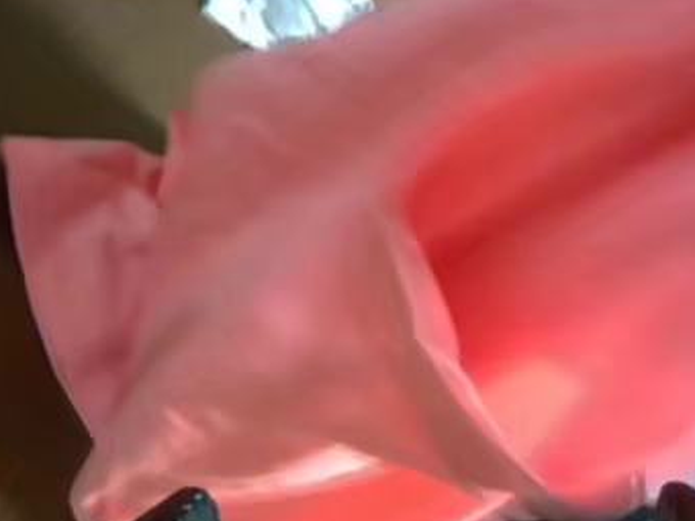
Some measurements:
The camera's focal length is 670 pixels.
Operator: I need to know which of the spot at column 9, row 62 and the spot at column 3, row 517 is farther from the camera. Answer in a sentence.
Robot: The spot at column 9, row 62, it's more distant.
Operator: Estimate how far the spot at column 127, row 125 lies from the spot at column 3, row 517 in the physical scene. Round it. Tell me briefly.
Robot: Close to 20 cm.
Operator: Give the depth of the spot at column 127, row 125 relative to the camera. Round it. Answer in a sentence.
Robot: That's 36 cm.
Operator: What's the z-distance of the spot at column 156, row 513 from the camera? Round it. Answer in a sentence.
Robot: It's about 8 cm away.
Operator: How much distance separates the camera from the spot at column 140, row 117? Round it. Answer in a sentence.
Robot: The depth is 37 cm.
